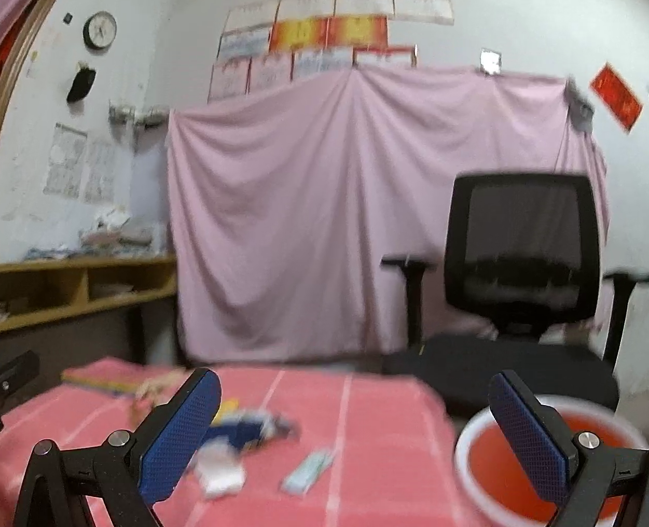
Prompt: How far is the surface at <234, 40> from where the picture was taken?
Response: 49.6 in

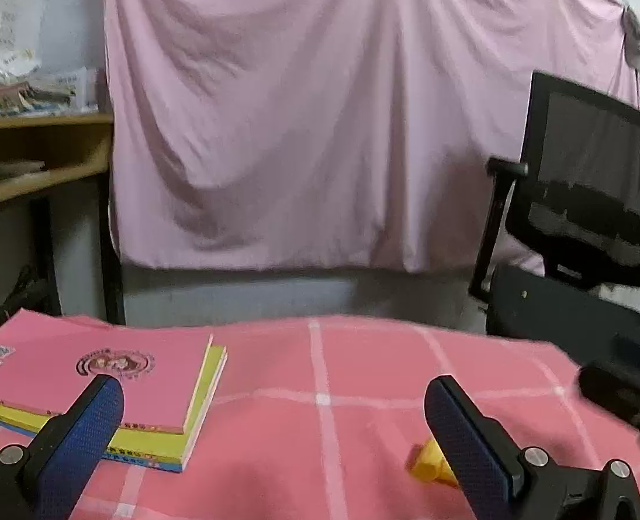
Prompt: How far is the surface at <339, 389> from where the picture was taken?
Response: 9.6 in

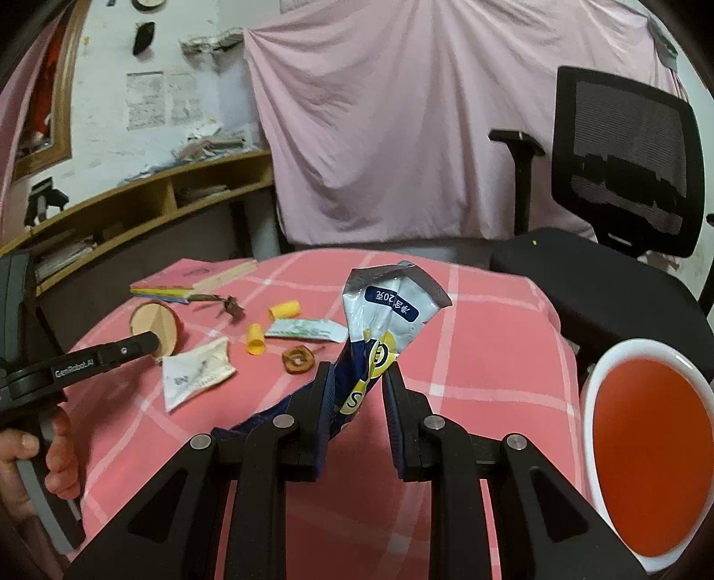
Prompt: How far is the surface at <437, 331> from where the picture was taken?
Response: 8.4 in

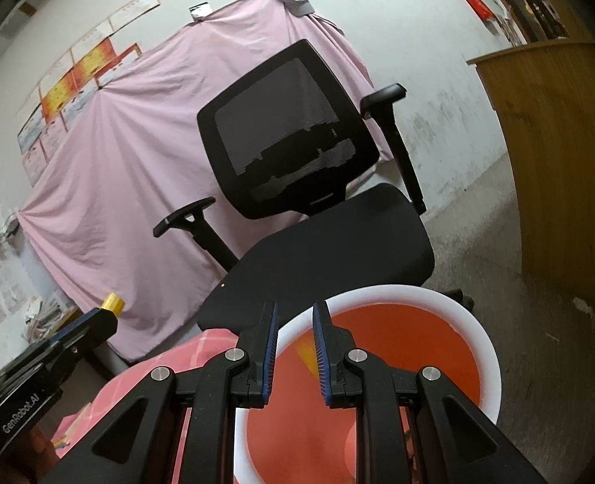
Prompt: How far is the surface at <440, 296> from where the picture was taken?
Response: 8.6 in

